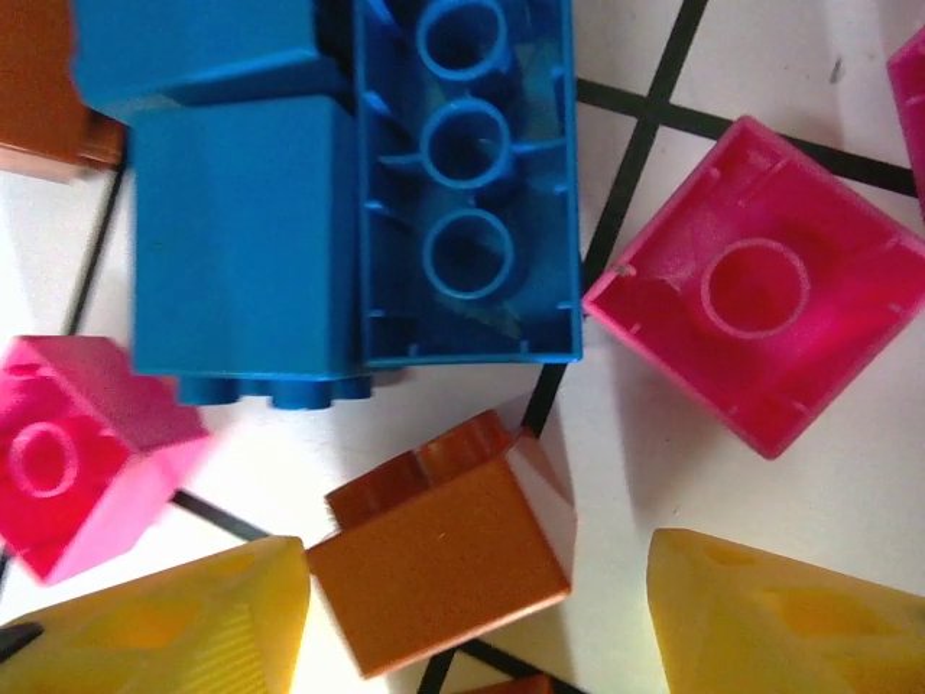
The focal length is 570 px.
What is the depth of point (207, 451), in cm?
11.5
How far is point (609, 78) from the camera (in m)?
0.10
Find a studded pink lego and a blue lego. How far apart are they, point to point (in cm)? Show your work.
Studded pink lego: at (766, 285), depth ≈ 7.4 cm
Blue lego: at (470, 271), depth ≈ 9.0 cm
Gap across the image ≈ 3.9 cm
Depth gap = 9.0 - 7.4 = 1.6 cm
Distance = √(gap across the image² + depth gap²) = √(3.9² + 1.6²) = 4.2 cm
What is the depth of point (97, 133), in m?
0.10
